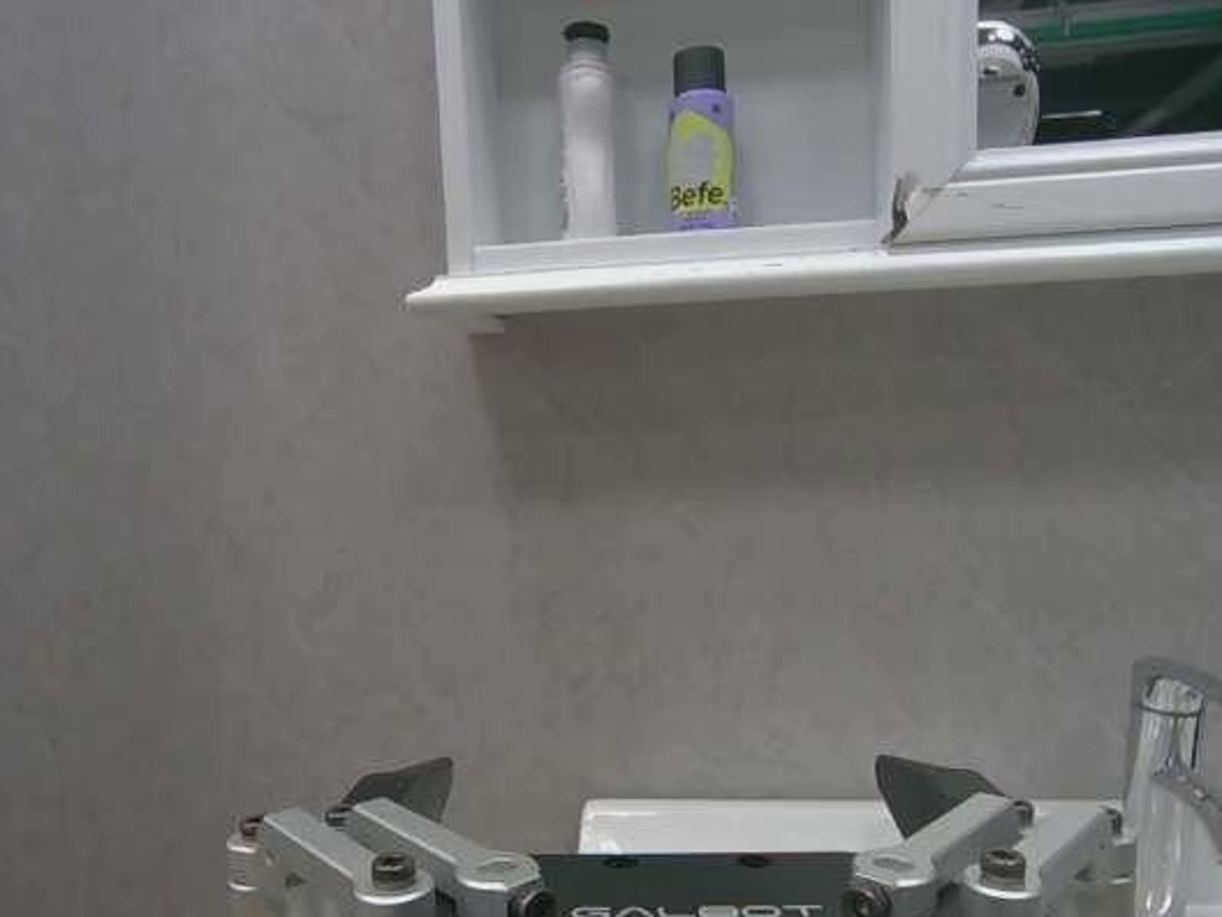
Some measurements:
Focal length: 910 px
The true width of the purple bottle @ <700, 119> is 4.0 centimetres.
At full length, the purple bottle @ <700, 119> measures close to 11.6 centimetres.
